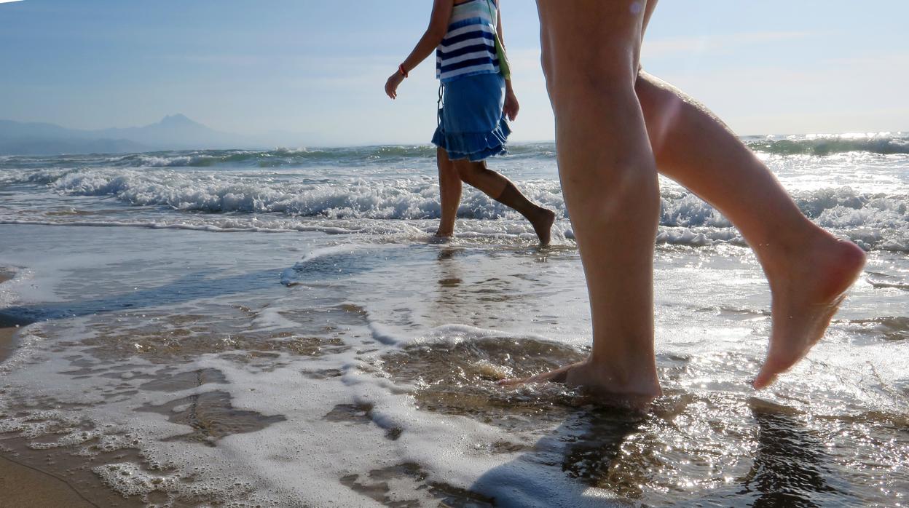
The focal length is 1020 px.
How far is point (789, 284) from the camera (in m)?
2.04
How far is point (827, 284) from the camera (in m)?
2.01
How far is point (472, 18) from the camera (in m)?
3.98
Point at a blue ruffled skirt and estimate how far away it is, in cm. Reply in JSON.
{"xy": [473, 118], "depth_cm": 402.3}
